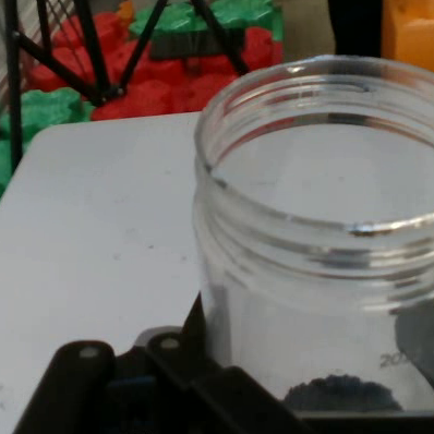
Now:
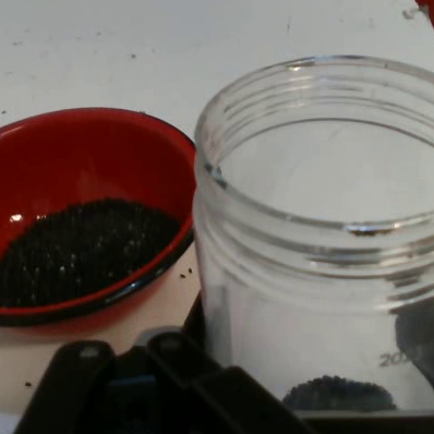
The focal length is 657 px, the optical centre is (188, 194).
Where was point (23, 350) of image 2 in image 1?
out of view
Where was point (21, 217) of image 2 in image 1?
out of view
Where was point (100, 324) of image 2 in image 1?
out of view
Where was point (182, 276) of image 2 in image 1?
out of view
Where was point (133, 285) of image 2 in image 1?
out of view
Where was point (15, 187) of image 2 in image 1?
out of view
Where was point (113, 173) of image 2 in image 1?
out of view
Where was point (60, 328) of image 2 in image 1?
out of view
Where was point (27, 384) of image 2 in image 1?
out of view
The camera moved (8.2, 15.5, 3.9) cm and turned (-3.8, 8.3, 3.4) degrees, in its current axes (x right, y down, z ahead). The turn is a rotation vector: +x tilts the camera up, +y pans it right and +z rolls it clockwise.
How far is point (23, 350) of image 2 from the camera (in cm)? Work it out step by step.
In image 1: out of view, so can't triangulate
Depth: about 33.5 cm
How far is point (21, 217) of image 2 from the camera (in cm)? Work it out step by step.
In image 1: out of view, so can't triangulate
Depth: about 38.8 cm
